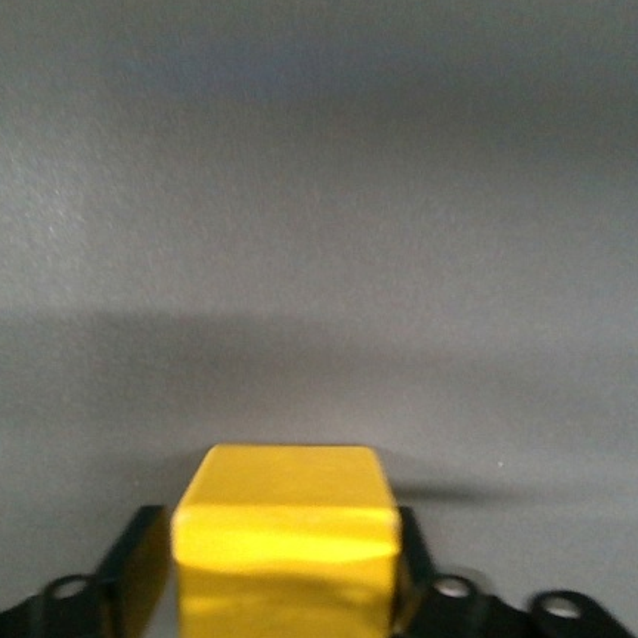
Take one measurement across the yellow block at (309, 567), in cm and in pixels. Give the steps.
Physical size ≈ 4.7 cm
Edge pixels: (177, 567), (395, 567)
Apparent size = 395 − 177 = 218 px
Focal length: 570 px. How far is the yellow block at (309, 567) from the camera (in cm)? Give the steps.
Distance = focal length × physical size ÷ apparent size = 570 × 4.7 ÷ 218 = 12.3 cm
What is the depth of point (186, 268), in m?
0.16
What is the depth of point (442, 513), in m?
0.17
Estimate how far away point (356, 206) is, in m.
0.16
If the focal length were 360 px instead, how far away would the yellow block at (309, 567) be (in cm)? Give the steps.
Distance = focal length × physical size ÷ apparent size = 360 × 4.7 ÷ 218 = 7.8 cm
